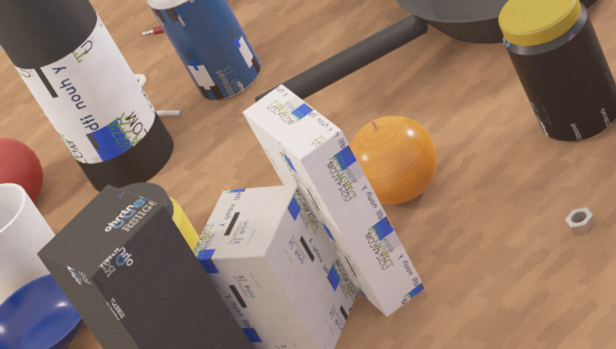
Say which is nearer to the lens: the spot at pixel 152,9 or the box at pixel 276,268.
Should be the box at pixel 276,268.
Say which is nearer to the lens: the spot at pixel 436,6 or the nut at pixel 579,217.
Should be the nut at pixel 579,217.
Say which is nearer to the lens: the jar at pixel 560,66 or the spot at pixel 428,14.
Should be the jar at pixel 560,66.
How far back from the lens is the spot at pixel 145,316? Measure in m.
That's 1.27 m.
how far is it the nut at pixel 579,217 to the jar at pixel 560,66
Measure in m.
Roughly 0.12 m.
